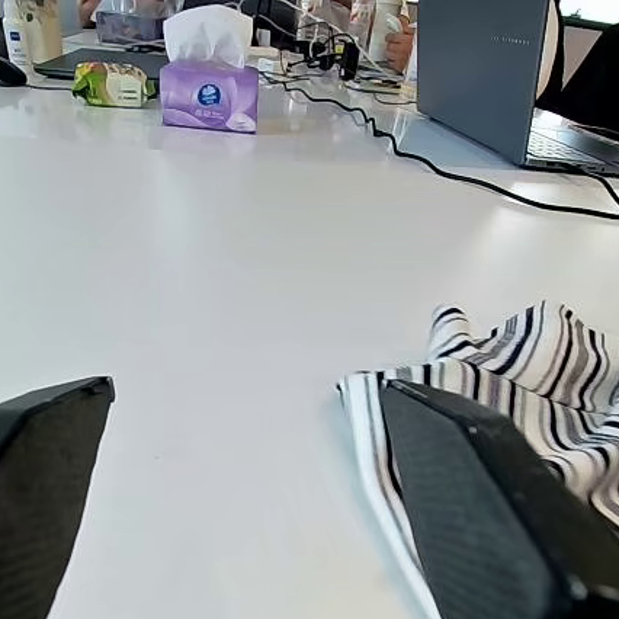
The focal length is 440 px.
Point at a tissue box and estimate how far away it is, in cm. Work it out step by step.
Pixel: (204, 93)
Edge pixels: (160, 90), (256, 100)
Span in the image = √((256 − 160)² + (100 − 90)²) = 97 px
Actual span ≈ 12.0 cm
Depth = focal length × actual span ÷ span in the image = 440 × 12.0 ÷ 97 = 54.4 cm
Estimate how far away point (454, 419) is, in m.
0.071
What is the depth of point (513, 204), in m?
0.448
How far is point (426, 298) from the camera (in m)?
0.283
